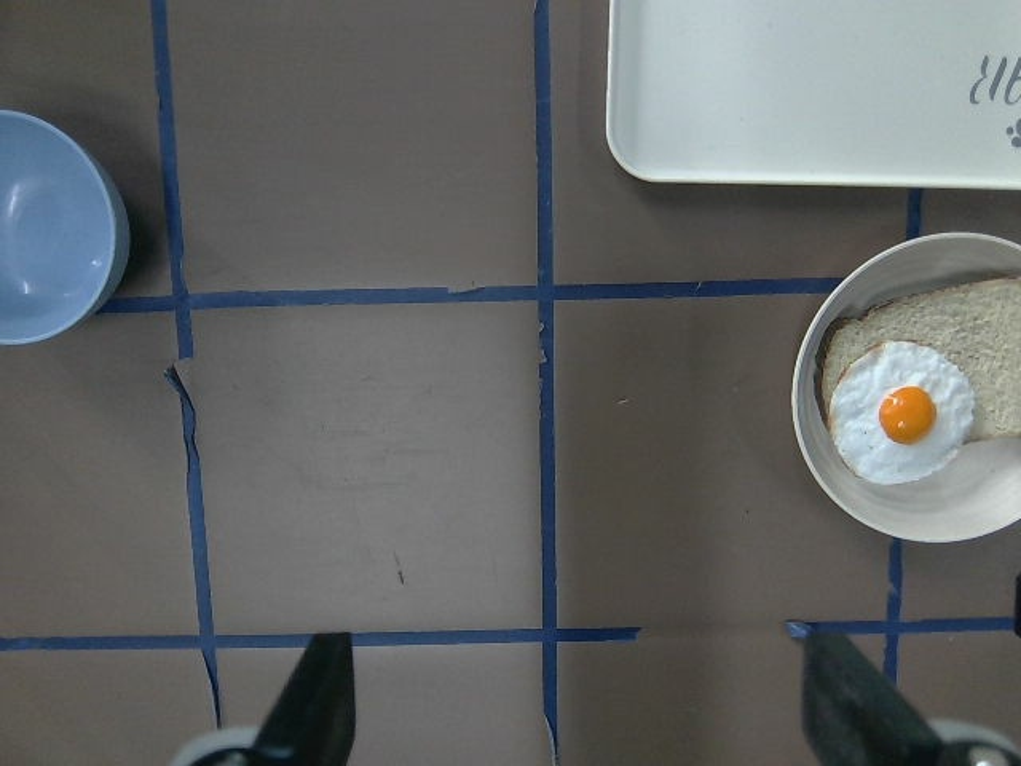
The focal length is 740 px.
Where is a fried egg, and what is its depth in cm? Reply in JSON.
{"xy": [902, 402], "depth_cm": 46.3}
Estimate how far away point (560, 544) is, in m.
0.510
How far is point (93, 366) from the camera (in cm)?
49.4
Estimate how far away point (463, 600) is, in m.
0.515
